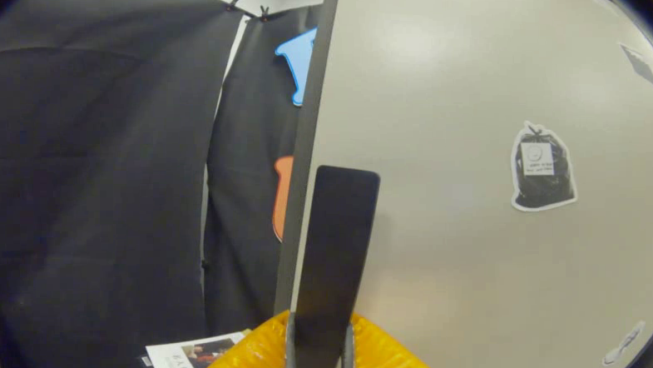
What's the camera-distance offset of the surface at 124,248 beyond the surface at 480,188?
44.4 cm.
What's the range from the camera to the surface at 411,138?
14.5 cm.
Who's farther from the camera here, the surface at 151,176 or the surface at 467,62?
The surface at 151,176.
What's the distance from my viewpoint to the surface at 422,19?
14.5 cm.
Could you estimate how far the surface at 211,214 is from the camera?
82.5 cm.
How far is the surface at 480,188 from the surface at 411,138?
5.0 cm.
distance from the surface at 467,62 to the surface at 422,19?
5.2 cm.
